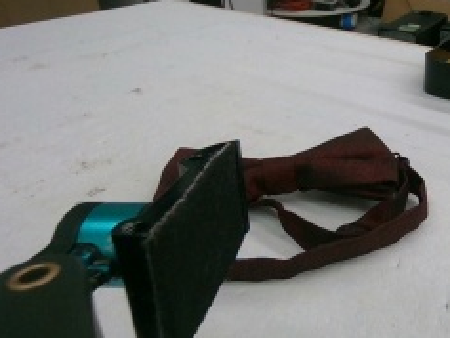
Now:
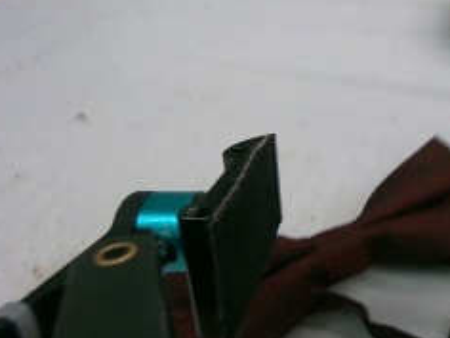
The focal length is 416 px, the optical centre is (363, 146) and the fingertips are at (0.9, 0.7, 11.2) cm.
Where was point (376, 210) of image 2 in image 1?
[308, 154]
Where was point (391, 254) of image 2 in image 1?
[309, 178]
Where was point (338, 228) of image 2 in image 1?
[279, 157]
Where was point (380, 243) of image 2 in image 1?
[303, 169]
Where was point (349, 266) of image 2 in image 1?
[280, 180]
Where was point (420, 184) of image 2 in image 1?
[343, 147]
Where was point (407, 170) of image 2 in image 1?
[338, 140]
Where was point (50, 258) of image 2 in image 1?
[94, 159]
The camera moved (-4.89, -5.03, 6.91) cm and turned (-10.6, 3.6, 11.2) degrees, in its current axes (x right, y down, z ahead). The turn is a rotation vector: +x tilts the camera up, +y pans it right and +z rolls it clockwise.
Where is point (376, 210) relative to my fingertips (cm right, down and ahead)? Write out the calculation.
In image 1: (308, 154)
Lens distortion: small
With the camera's turn undone = (308, 154) rotated by (10.6, -3.6, -11.2) degrees = (276, 90)
Parallax in y = 90 - 210 = -120 px
Pixels from centre = 90 - 146 = -56 px
Depth = (focal length * move down - pixels from centre * move ahead) / parallax = (416 * (-5.03) - (-56) * 6.91) / (-120) = (-2092.48 - (-386.96)) / (-120) = -1705.52 / (-120) = 14.2 cm
Right of the camera = (x - centre x) * depth / focal length = (376 - 363) * 14.2 / 416 = 0.4 cm
Down from the camera = (y - centre y) * depth / focal length = (210 - 146) * 14.2 / 416 = 2.2 cm
From the fingertips = (right, down, depth) - fingertips = (0.4, 2.2, 14.2) - (0.9, 0.7, 11.2) = (-0.5, 1.5, 3.0) cm
Is that point where the fingertips would close? no
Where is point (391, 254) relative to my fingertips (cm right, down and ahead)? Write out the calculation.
In image 1: (309, 178)
Lens distortion: small
With the camera's turn undone = (309, 178) rotated by (10.6, -3.6, -11.2) degrees = (282, 114)
Parallax in y = 114 - 254 = -140 px
Pixels from centre = 114 - 146 = -32 px
Depth = (focal length * move down - pixels from centre * move ahead) / parallax = (416 * (-5.03) - (-32) * 6.91) / (-140) = (-2092.48 - (-221.12)) / (-140) = -1871.36 / (-140) = 13.4 cm
Right of the camera = (x - centre x) * depth / focal length = (391 - 363) * 13.4 / 416 = 0.9 cm
Down from the camera = (y - centre y) * depth / focal length = (254 - 146) * 13.4 / 416 = 3.5 cm
From the fingertips = (right, down, depth) - fingertips = (0.9, 3.5, 13.4) - (0.9, 0.7, 11.2) = (0.0, 2.8, 2.2) cm
Is that point where the fingertips would close? no
